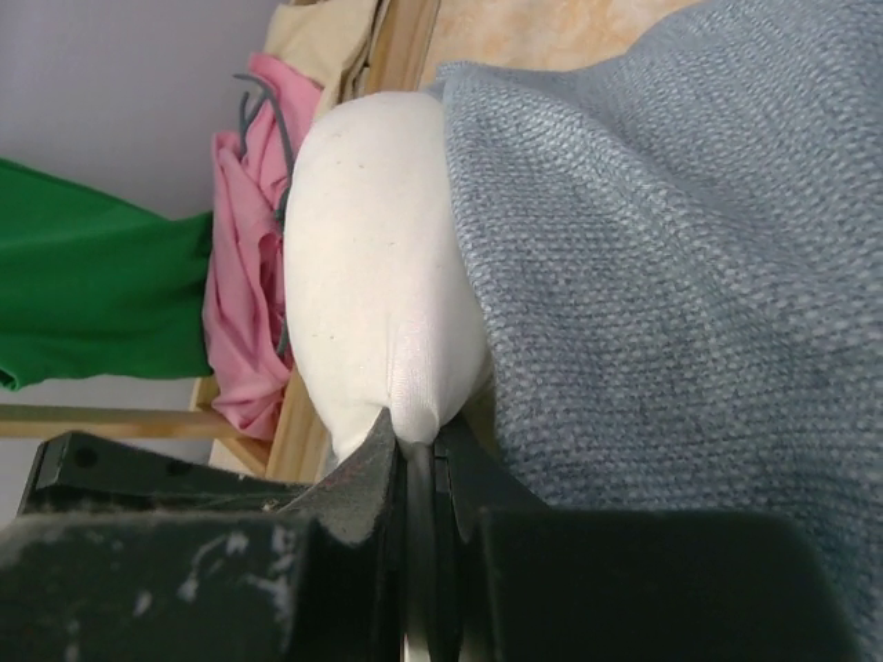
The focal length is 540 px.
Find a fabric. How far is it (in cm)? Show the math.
Position in the image: (243, 313)
Opposite edges: (235, 426), (272, 59)
Size in pixels = sqrt((272 - 235)^2 + (426 - 59)^2) = 369 px
Physical size: about 43.1 cm
Depth = focal length * physical size / size in pixels = 540 * 43.1 / 369 = 63.1 cm
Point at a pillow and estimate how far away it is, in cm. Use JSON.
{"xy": [384, 313], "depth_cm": 13.2}
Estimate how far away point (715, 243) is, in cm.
12.5
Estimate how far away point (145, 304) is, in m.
0.555
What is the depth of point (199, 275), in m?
0.607
